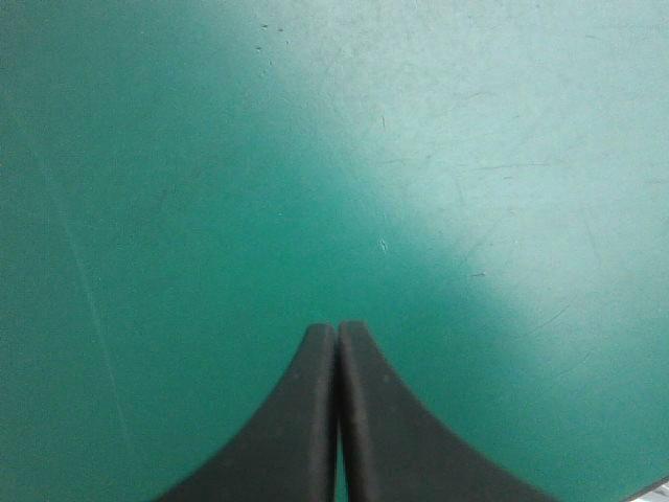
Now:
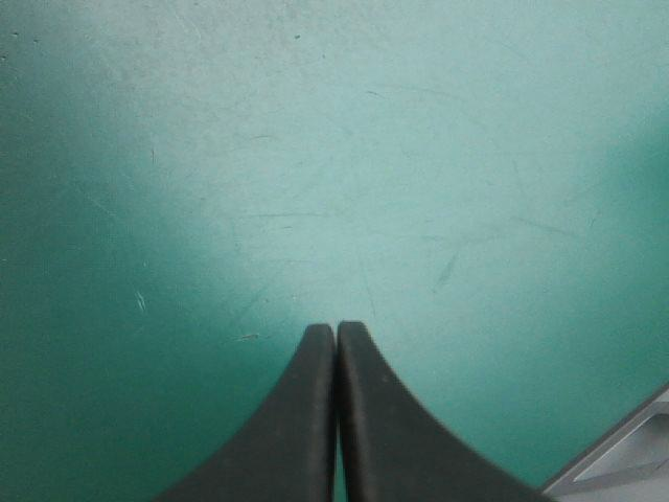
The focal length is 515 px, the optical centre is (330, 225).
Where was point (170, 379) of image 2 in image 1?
[412, 308]
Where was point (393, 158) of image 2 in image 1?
[615, 102]
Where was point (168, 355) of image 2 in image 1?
[409, 289]
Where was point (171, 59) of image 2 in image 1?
[394, 30]
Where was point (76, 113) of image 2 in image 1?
[319, 90]
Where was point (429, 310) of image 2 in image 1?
[654, 250]
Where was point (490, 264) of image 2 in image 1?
out of view
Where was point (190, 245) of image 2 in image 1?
[420, 197]
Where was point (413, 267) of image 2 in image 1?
[637, 209]
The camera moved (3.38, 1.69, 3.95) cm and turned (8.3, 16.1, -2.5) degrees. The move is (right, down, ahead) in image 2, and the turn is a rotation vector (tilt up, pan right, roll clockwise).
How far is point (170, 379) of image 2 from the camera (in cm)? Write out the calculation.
Match in image 1: (412, 308)
Lens distortion: small
Without the rotation = (412, 308) rotated by (-8.3, -16.1, 2.5) degrees = (261, 387)
Parallax in x = 261 - 170 = 91 px
Pixels from centre = 261 - 330 = -69 px
Depth = (focal length * move right - pixels from centre * move ahead) / parallax = (515 * 3.38 - (-69) * 3.95) / 91 = (1740.7 - (-272.55)) / 91 = 2013.25 / 91 = 22.1 cm
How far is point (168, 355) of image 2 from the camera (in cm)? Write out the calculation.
Match in image 1: (409, 289)
Lens distortion: small
Without the rotation = (409, 289) rotated by (-8.3, -16.1, 2.5) degrees = (259, 367)
Parallax in x = 259 - 168 = 91 px
Pixels from centre = 259 - 330 = -71 px
Depth = (focal length * move right - pixels from centre * move ahead) / parallax = (515 * 3.38 - (-71) * 3.95) / 91 = (1740.7 - (-280.45)) / 91 = 2021.15 / 91 = 22.2 cm
